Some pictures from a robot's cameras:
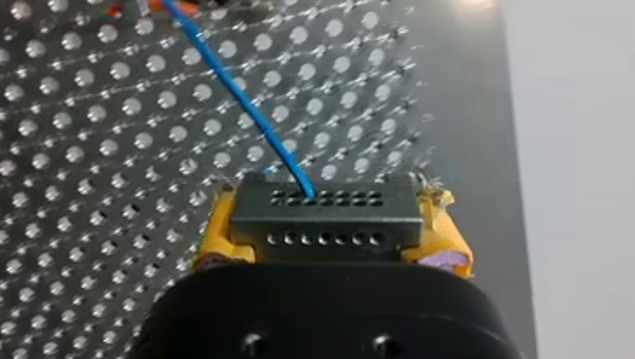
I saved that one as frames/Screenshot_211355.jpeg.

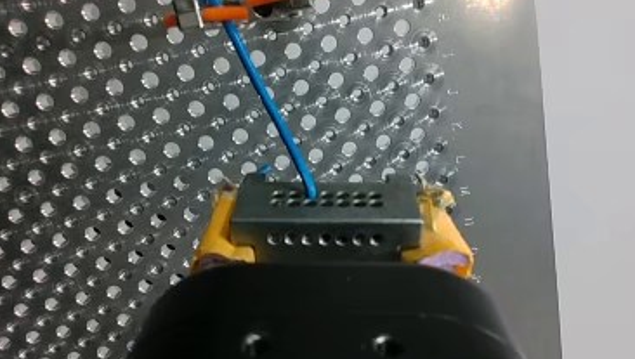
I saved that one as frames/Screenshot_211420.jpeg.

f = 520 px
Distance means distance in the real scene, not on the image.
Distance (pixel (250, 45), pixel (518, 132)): 6.8 inches
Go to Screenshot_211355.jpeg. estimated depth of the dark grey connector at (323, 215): 4.9 inches
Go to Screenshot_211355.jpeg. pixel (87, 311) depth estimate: 13.2 inches
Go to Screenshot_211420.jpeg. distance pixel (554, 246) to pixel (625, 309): 3.1 inches
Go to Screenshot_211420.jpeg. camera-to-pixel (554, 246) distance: 14.0 inches
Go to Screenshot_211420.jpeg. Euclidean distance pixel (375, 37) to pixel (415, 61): 1.1 inches
